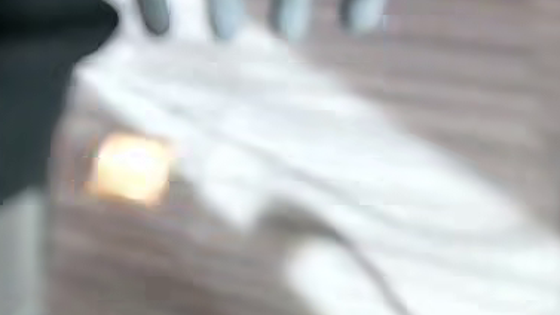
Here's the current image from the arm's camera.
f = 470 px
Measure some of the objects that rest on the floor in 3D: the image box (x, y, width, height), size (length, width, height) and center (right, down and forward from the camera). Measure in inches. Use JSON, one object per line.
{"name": "orange glowing block", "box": [88, 134, 87, 74], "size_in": [3.7, 3.3, 1.0], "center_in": [-7.5, 0.5, 23.8]}

